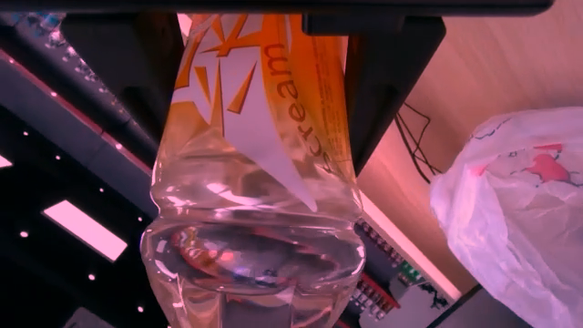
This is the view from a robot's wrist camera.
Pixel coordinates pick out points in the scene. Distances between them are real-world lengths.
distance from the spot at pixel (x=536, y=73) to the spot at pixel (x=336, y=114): 28 centimetres
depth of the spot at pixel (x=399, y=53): 7 centimetres
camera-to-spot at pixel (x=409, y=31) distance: 6 centimetres
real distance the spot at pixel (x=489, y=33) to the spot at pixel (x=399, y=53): 27 centimetres
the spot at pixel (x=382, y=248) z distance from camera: 210 centimetres
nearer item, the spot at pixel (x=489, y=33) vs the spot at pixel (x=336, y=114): the spot at pixel (x=336, y=114)
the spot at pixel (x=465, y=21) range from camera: 27 centimetres
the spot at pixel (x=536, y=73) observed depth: 26 centimetres
